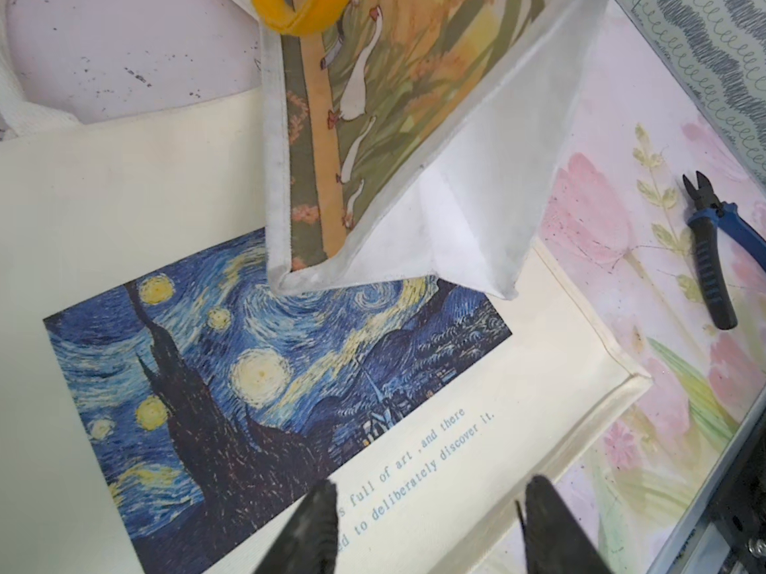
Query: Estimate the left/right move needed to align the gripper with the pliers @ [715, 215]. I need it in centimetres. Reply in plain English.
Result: The side-to-side move that centers the gripper on the pliers @ [715, 215] is 27.4 cm to the right.
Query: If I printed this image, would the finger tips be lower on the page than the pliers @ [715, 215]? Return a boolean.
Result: True.
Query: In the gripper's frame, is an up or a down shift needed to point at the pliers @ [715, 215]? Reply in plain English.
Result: In the tool frame, pointing straight at the pliers @ [715, 215] requires the gripper to move down.
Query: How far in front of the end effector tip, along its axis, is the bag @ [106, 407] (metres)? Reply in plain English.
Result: Ignoring sideways offset, the bag @ [106, 407] is ahead of the fingertips along the approach axis by 0.102 m.
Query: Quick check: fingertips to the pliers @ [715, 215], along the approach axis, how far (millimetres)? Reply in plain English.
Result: The forward distance from the fingertips along the approach axis to the pliers @ [715, 215] is 336 mm.
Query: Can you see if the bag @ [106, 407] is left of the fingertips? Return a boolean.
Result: True
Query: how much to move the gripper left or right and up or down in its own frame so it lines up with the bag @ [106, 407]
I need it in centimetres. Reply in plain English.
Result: The sideways and vertical offset from the gripper's axis to the bag @ [106, 407] is 16.0 cm to the left and 7.6 cm down.
